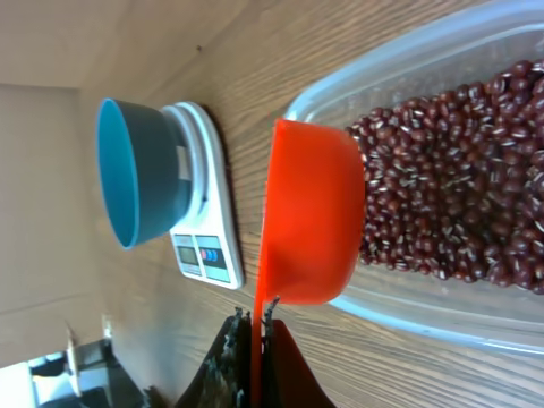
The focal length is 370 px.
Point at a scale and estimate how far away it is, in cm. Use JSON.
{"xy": [203, 232], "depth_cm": 43.0}
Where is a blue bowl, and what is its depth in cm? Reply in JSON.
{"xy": [145, 190], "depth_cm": 34.9}
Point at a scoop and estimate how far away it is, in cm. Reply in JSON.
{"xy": [316, 186], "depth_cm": 10.3}
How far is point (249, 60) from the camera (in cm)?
35.1
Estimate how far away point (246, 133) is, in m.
0.369
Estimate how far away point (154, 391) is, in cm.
77.2
